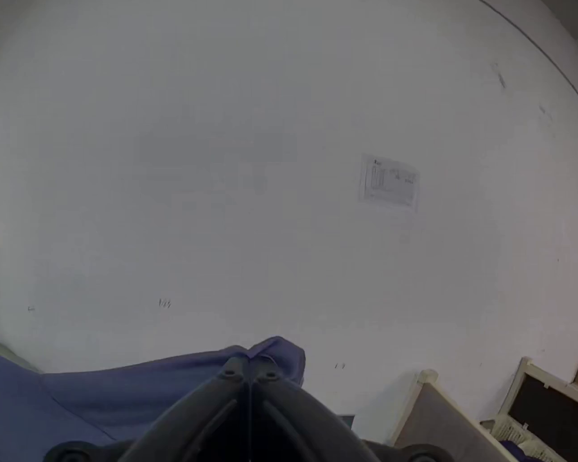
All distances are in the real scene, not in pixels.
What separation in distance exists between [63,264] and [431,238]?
132.2 centimetres

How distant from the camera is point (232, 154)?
2.490 ft

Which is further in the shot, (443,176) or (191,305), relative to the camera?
(443,176)

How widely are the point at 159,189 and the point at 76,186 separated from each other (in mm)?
341

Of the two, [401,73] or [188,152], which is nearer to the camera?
[188,152]

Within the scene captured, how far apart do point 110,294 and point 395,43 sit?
4.806ft

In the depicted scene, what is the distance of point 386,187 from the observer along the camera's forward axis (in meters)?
0.822

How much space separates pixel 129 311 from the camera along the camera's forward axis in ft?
2.267

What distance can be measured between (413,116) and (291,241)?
66.3 centimetres

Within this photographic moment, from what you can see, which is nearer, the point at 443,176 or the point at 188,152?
the point at 188,152

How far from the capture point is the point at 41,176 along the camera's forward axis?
65.0 centimetres

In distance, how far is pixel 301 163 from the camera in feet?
2.586

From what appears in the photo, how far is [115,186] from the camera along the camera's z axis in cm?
70.0

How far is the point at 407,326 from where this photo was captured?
808 millimetres

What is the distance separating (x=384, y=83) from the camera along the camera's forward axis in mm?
835

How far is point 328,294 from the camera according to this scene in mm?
786

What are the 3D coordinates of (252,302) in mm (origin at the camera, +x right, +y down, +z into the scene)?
(-108, 217, 752)

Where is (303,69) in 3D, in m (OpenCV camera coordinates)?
(0.067, -0.576, 0.800)

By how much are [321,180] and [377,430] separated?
98.2 centimetres

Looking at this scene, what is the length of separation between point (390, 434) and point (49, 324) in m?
1.403

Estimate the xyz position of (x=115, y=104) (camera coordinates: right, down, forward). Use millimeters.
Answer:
(-602, -475, 702)
